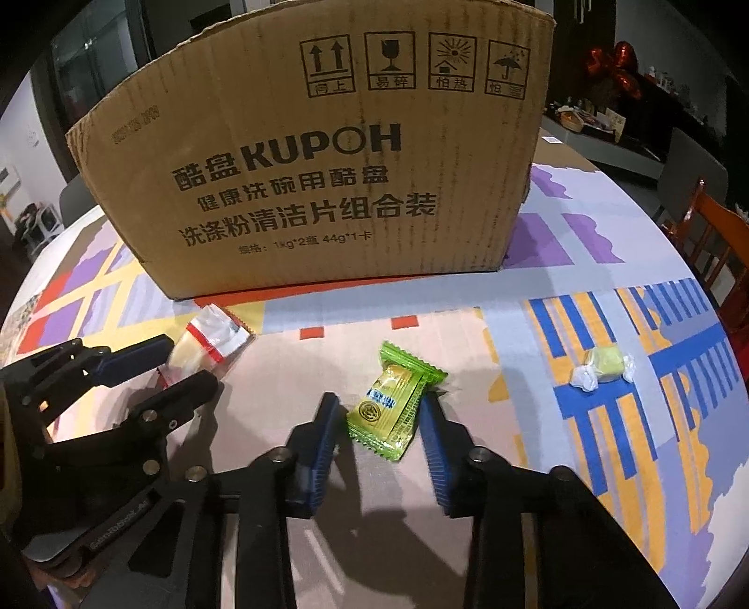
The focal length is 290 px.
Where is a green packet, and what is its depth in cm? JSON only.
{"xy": [383, 421], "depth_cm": 11.6}
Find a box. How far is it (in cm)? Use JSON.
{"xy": [303, 142], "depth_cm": 9.4}
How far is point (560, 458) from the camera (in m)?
0.106
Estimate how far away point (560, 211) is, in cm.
20.8
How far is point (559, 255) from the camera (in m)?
0.177
